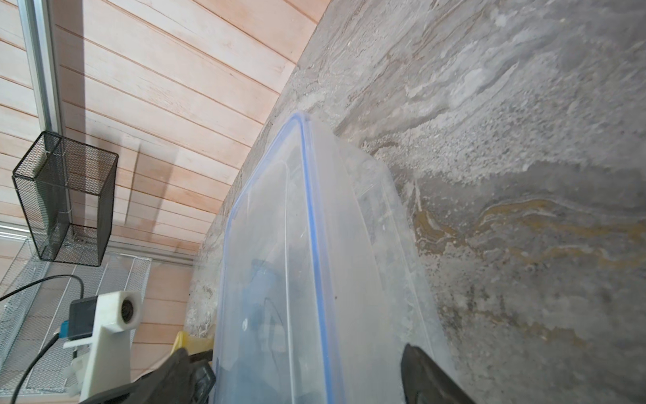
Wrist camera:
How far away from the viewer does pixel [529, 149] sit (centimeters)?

14.5

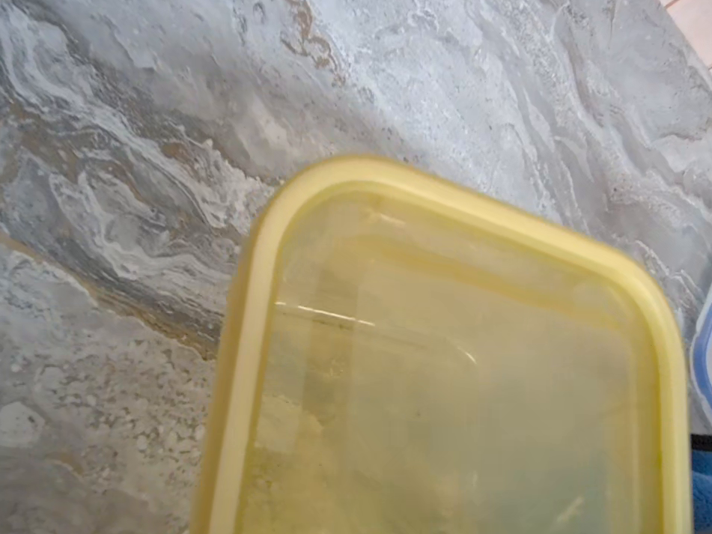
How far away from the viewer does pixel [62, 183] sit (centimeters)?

13.7

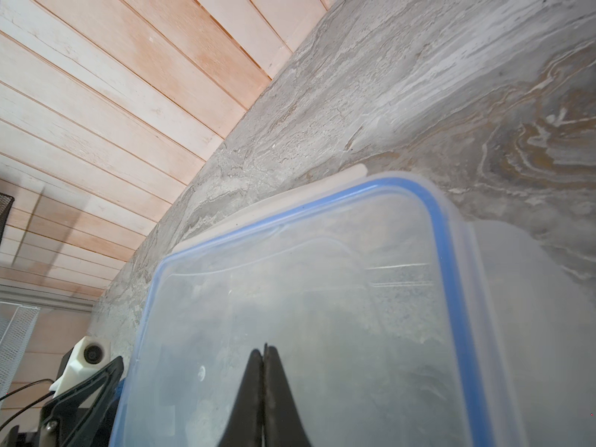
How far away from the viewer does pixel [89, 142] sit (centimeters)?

43.3

